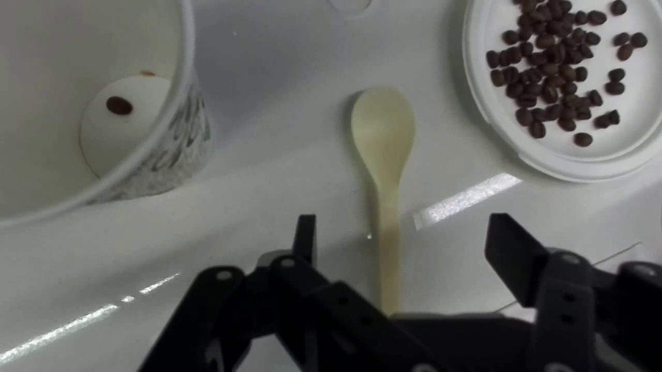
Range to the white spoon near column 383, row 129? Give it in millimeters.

211 millimeters

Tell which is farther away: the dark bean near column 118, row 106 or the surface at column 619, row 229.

the surface at column 619, row 229

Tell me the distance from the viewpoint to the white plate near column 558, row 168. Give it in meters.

0.218 meters

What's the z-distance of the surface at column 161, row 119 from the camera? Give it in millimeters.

87 millimeters

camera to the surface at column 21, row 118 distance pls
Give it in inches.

5.8 inches

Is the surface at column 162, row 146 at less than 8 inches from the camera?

yep

